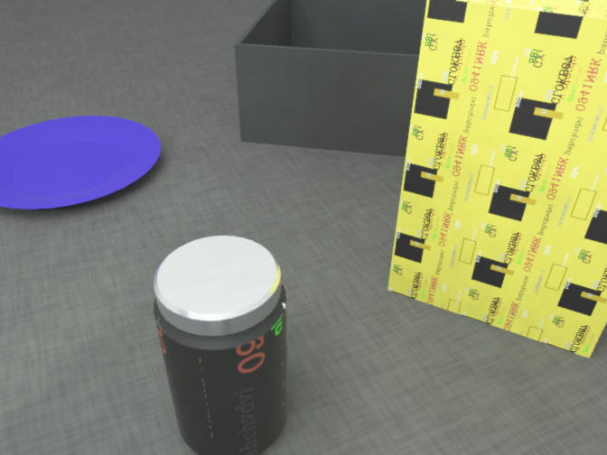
In the depth comparison of the spot at pixel <210, 371> and the plate near <61, 162>, the closer one is the spot at pixel <210, 371>.
Out of the jar near <224, 344> and the spot at pixel <269, 135>, closest to the camera is the jar near <224, 344>.
Measured from the camera, the farther of the spot at pixel <50, 152> and the spot at pixel <172, 349> is the spot at pixel <50, 152>.
The spot at pixel <21, 76> sits 0.85 metres from the camera.
